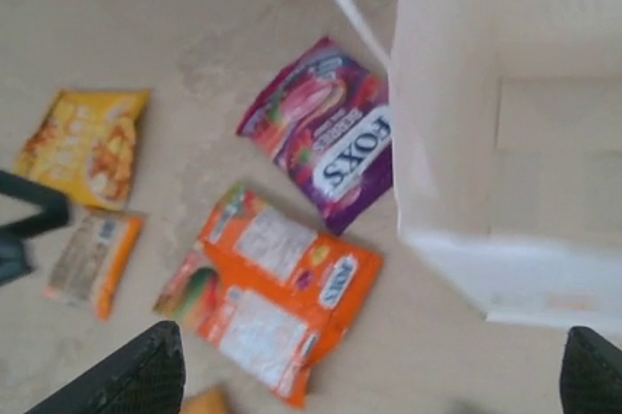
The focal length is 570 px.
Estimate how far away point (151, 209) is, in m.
0.571
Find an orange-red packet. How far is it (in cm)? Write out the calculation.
Position in the image: (271, 288)
Edge pixels: (227, 356), (305, 227)
Apparent size = √((305 - 227)² + (356 - 227)²) = 151 px
Physical size ≈ 12.3 cm
Depth = focal length · physical size / apparent size = 570 · 12.3 / 151 = 46.4 cm
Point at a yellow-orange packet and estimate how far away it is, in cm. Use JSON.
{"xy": [79, 153], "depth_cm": 60.5}
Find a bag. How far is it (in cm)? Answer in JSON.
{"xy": [599, 47], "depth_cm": 43.8}
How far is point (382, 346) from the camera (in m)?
0.452
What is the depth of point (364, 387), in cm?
44.5
